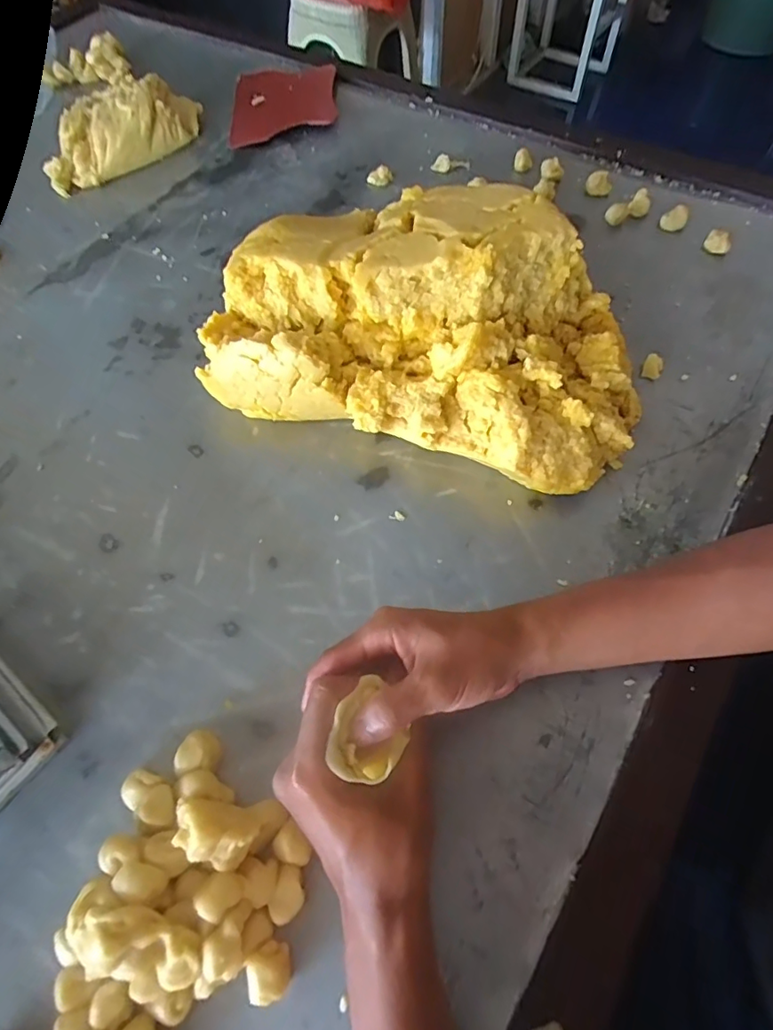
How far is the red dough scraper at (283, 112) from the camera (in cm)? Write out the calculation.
Edges: (232, 114), (334, 95)
Physical size ≈ 13.7 cm
Size in pixels = √((334 − 232)² + (114 − 95)²) = 104 px
Focal length ≈ 530 px
Depth = focal length × physical size ÷ size in pixels = 530 × 13.7 ÷ 104 = 69.8 cm
